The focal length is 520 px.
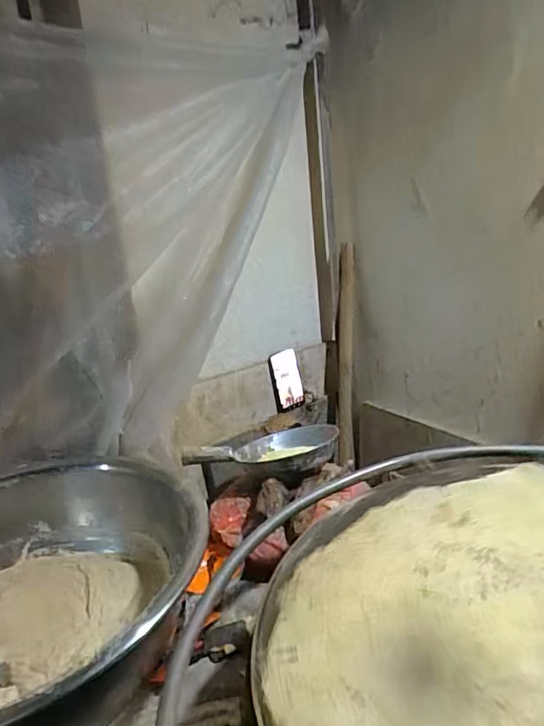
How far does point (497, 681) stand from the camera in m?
0.442

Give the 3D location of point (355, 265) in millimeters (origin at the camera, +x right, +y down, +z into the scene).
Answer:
(234, -272, 1467)

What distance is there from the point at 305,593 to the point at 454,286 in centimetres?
94.6

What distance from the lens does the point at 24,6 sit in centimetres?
103.4

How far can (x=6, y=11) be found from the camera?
3.514 feet

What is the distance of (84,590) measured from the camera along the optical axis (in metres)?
0.875

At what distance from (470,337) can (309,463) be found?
53.0 centimetres

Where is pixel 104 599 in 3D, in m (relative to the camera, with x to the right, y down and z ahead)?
(-0.276, 0.391, 0.860)

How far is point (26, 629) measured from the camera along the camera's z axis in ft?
2.714

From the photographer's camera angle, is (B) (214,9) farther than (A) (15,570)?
Yes

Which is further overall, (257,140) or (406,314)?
(406,314)

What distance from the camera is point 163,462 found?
1.006m

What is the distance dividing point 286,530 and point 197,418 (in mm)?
429

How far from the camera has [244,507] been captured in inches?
40.27

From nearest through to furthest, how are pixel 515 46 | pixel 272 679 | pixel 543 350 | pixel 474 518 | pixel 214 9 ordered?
pixel 272 679 < pixel 474 518 < pixel 515 46 < pixel 543 350 < pixel 214 9

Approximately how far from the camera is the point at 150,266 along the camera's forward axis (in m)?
1.132

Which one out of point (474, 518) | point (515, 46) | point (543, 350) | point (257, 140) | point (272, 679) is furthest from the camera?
point (257, 140)

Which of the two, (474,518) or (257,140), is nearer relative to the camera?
(474,518)

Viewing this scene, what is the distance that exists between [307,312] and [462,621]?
1055 mm

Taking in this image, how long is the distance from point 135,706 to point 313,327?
1.020m

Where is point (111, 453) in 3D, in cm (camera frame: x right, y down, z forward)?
(-33.7, 19.0, 110.6)

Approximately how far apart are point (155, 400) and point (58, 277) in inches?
12.64

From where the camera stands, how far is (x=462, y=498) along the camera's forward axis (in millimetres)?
724
